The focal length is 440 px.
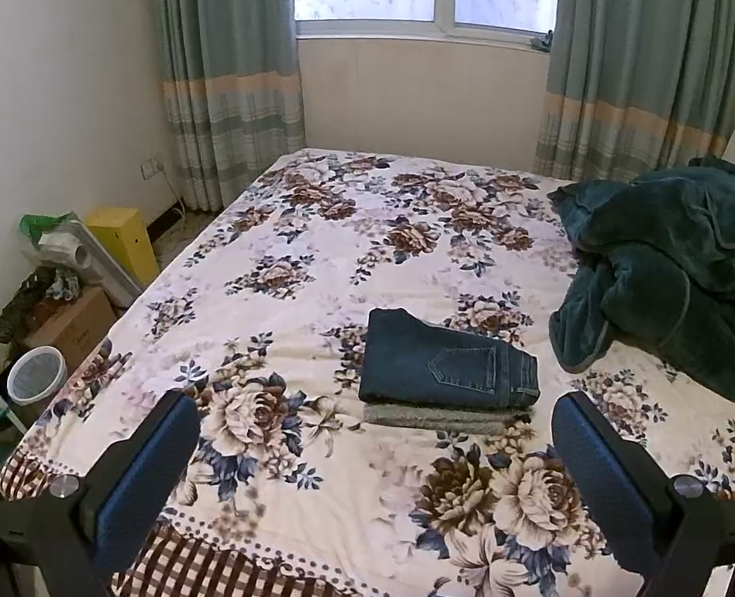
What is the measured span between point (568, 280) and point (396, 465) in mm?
735

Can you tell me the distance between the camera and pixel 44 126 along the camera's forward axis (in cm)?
132.7

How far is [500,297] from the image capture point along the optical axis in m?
1.09

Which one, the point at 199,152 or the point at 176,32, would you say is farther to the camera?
the point at 199,152

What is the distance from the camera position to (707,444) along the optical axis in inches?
27.27

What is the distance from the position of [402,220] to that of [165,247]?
57.63 inches

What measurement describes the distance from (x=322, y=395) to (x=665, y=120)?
172.3 cm

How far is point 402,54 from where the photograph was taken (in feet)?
5.50

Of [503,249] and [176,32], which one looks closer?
[503,249]

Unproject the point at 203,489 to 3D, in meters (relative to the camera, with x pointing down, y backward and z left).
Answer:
(0.342, -0.674, 0.289)

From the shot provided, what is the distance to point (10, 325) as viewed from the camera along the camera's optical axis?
1.21 meters

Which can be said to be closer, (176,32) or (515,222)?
(515,222)

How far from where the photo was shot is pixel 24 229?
4.378ft

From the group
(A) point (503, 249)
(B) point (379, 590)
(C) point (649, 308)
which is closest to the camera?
(B) point (379, 590)

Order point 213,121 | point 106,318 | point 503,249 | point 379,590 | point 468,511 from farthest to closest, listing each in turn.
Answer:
point 213,121
point 106,318
point 503,249
point 468,511
point 379,590

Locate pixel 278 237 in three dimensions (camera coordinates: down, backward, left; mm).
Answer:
(-185, -1303, 276)

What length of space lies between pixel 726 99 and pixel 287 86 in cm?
204.0

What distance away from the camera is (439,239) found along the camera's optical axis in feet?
4.21

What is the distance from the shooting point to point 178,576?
539 millimetres

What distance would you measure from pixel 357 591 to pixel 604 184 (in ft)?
4.53

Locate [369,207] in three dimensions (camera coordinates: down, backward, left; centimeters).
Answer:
(-30.5, -142.8, -0.6)

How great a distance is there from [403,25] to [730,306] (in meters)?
1.74

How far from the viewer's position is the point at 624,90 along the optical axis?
4.557 feet
